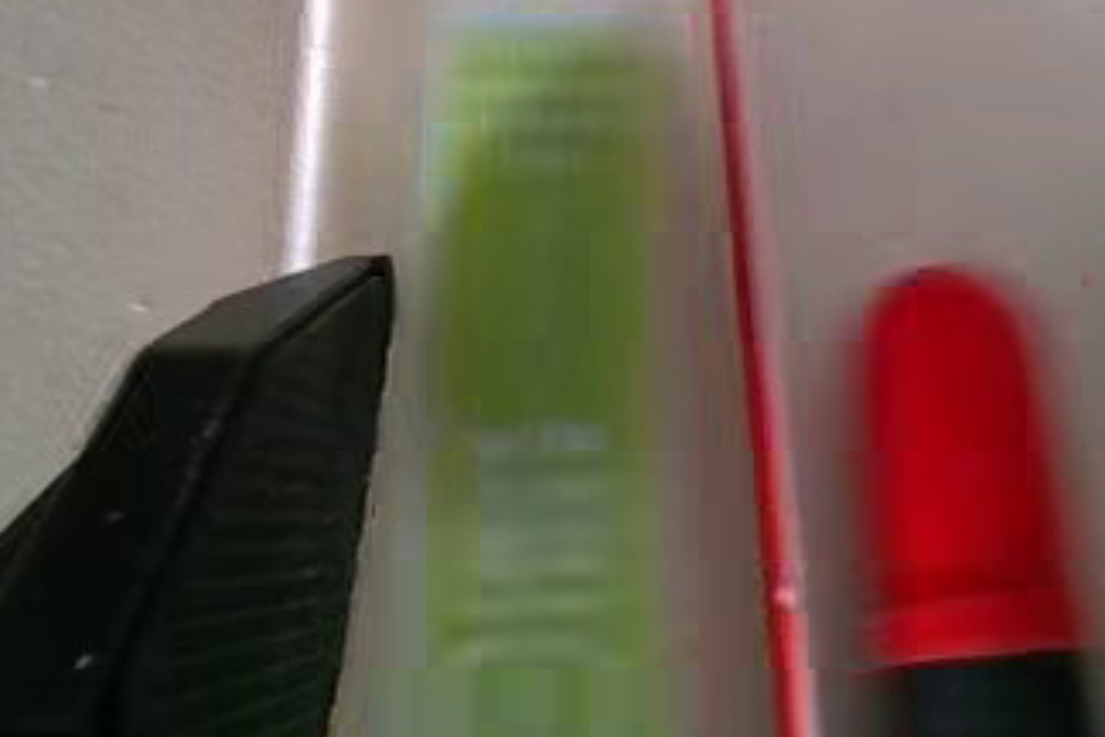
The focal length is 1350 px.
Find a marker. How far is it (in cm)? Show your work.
Location: (983, 636)
Edge pixels: (875, 656), (1086, 619)
Apparent size = sqrt((1086 - 875)^2 + (656 - 619)^2) = 214 px
Actual size: about 1.9 cm
Depth = focal length * actual size / apparent size = 1350 * 1.9 / 214 = 12.0 cm
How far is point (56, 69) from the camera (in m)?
0.142
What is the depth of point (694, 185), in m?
0.131
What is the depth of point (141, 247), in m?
0.133
